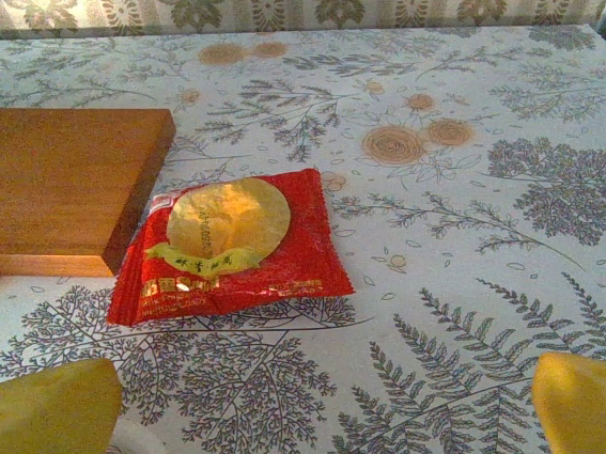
> How much distance lies between the surface at 369,80 and the small red-and-yellow foil packet at 228,247, point to point?
7.7 in.
> Tell me if the small red-and-yellow foil packet at 228,247 is beyond 19 in from the camera.
No.
> Not the pixel distance, the real one: how far is the surface at 514,407 from the surface at 394,112?
8.0 in.
> Is the surface at 540,443 less than 13 in from the camera?
Yes.
> Compared with the surface at 394,112, is the surface at 150,240 farther from the camera?
No.
> Estimate depth: the surface at 369,80.
12.6 in.
> distance from the surface at 150,240 to the surface at 540,443?
7.2 in.
